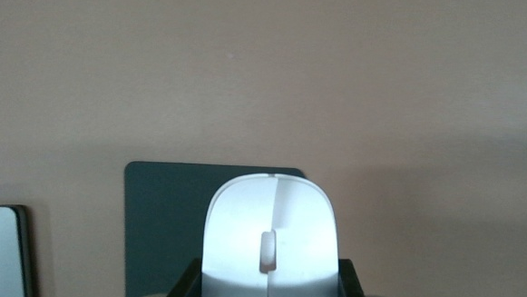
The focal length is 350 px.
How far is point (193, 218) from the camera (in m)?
0.30
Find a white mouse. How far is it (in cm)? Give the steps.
Position in the image: (270, 255)
Endpoints: (202, 271), (337, 271)
Size in pixels = 337 - 202 = 135 px
Actual size ~ 5.4 cm
Distance = focal length * actual size / size in pixels = 350 * 5.4 / 135 = 14.0 cm
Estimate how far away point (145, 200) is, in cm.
30.9
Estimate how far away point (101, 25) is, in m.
0.31
